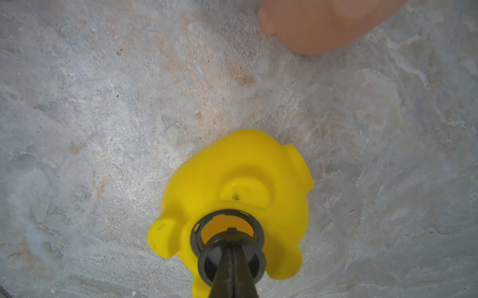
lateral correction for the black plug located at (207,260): 0.5 inches left.
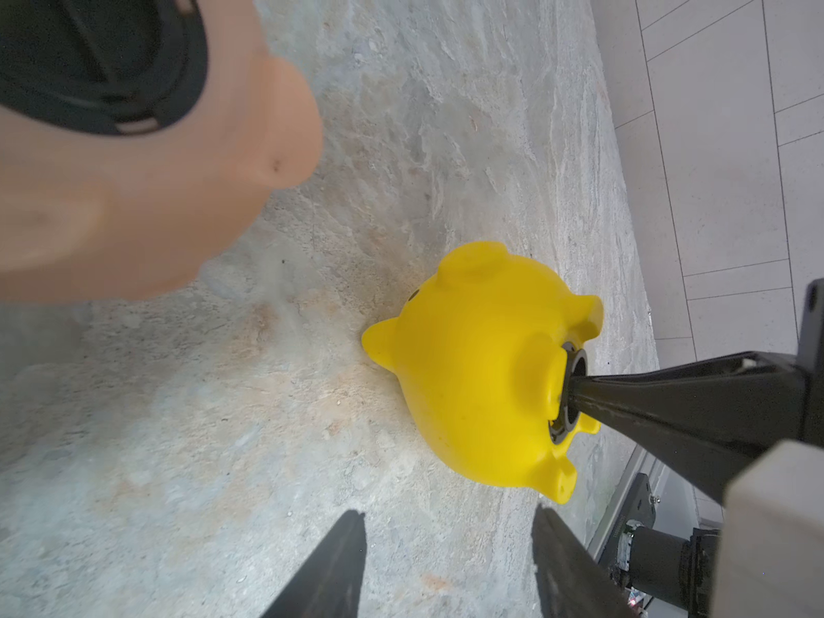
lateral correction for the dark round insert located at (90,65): 2.6 inches left.
